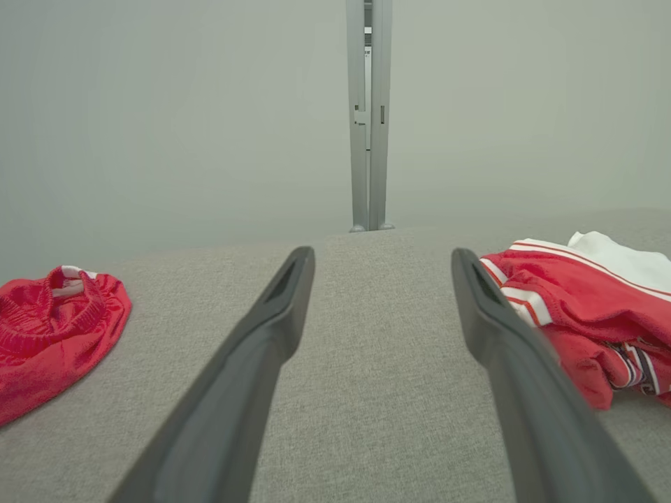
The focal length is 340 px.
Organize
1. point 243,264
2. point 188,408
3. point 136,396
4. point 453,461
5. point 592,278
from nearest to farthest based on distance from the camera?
point 188,408 < point 453,461 < point 592,278 < point 136,396 < point 243,264

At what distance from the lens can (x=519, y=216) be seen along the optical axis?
2.732 feet

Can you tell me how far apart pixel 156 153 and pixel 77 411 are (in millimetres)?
544

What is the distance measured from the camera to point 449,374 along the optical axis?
0.817 feet

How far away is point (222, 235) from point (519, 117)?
71.0 centimetres

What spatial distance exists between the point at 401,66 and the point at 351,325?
558mm

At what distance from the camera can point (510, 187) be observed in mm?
796

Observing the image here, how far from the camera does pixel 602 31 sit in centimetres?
64.0

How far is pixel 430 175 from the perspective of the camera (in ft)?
2.49

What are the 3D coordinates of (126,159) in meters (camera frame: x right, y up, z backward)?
(-0.396, 0.176, -0.673)

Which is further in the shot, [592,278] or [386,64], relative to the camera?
[386,64]

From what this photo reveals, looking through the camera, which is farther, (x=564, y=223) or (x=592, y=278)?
(x=564, y=223)

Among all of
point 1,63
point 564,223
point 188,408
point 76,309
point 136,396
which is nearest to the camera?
point 188,408

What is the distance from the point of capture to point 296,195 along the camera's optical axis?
2.449 ft

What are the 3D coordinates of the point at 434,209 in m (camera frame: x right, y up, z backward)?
(0.239, 0.103, -0.801)

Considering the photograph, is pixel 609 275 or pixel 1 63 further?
pixel 1 63

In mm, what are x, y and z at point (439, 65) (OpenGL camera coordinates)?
(206, 372, -647)

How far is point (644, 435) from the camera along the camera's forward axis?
0.20m

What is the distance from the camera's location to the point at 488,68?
0.66m

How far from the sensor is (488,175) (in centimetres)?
77.4

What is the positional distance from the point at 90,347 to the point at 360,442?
0.23 meters

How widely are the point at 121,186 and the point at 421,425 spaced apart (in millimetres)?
715

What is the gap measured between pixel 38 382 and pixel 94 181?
55.8 centimetres
